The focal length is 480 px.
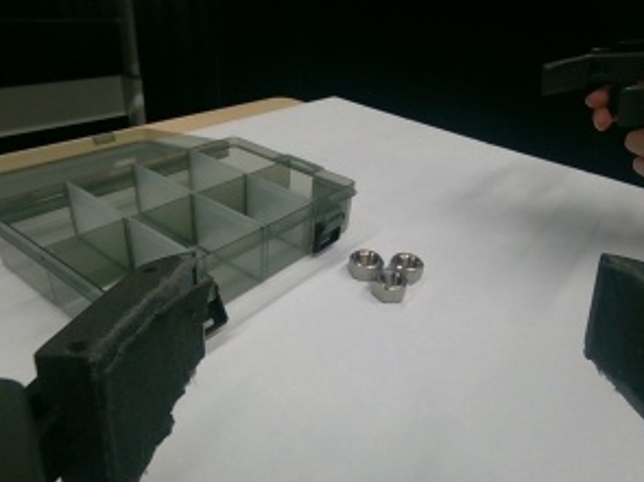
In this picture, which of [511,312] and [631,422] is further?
[511,312]

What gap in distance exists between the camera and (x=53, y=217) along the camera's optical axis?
324 mm

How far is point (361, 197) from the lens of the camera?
43.1 centimetres

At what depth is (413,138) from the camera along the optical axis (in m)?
0.588

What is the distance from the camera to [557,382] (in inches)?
10.10

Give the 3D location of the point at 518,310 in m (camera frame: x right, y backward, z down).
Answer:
(0.133, -0.310, 0.047)

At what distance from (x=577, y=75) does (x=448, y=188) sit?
0.493ft

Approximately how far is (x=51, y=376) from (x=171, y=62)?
1832 mm

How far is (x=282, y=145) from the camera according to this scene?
0.520 meters

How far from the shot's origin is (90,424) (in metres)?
0.064

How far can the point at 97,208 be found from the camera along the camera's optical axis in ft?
0.981

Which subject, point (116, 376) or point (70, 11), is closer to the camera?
point (116, 376)

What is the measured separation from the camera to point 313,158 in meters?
0.498

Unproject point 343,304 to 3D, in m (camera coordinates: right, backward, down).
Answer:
(0.014, -0.299, 0.040)

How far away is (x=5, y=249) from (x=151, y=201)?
95 mm

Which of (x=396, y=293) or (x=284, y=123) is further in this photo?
(x=284, y=123)

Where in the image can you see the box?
(153, 208)
